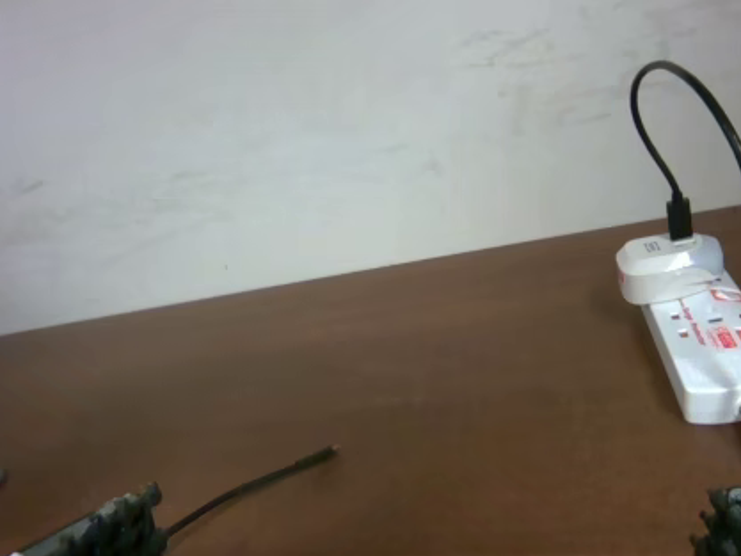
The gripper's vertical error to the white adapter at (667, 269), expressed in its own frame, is 62 mm down.
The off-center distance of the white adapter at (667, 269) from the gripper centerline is 156 mm right.
